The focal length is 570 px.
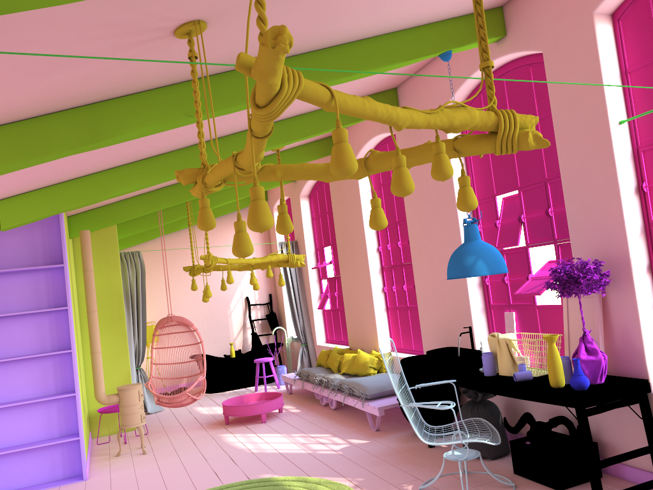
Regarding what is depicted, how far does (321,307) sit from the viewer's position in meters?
10.4

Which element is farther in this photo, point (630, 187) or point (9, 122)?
point (630, 187)

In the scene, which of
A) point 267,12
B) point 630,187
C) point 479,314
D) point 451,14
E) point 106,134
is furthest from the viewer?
point 479,314

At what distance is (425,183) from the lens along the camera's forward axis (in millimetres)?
6680

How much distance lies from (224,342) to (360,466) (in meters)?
7.19

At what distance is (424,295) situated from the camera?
6.91 meters

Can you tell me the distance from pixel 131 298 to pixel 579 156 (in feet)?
25.2

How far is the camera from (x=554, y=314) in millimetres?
5250

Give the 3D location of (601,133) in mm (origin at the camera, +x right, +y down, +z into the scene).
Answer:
(2106, -904, 4338)

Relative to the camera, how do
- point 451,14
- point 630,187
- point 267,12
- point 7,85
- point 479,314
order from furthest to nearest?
1. point 479,314
2. point 451,14
3. point 630,187
4. point 267,12
5. point 7,85

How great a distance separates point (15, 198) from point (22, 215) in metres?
0.18

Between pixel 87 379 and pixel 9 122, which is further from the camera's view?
pixel 87 379

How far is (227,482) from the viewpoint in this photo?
17.9 feet

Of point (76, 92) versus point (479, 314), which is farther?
point (479, 314)

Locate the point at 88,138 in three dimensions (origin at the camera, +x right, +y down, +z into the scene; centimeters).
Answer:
(-158, -75, 377)

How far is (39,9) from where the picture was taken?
249 cm

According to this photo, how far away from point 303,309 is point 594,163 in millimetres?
7130

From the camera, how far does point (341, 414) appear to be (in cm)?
775

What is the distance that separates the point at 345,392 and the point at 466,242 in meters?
3.30

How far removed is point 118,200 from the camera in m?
7.62

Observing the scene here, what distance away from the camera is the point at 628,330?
4.27 meters

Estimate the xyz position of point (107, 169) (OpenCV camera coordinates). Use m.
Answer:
(-2.22, -0.83, 5.73)

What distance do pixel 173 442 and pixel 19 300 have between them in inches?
103
